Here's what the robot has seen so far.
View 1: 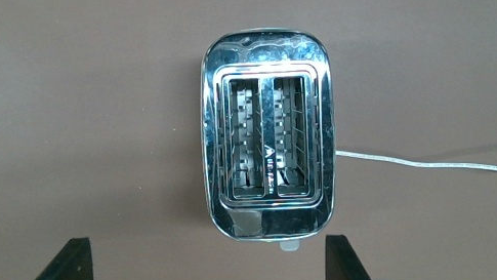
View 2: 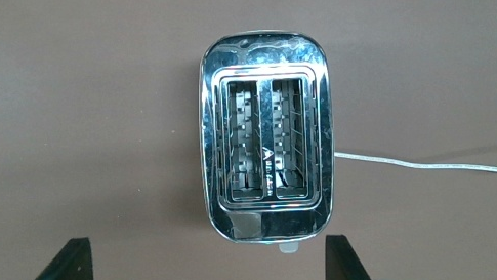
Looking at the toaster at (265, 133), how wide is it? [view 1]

153mm

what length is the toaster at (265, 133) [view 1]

246mm

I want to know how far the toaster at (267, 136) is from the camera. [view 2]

459mm

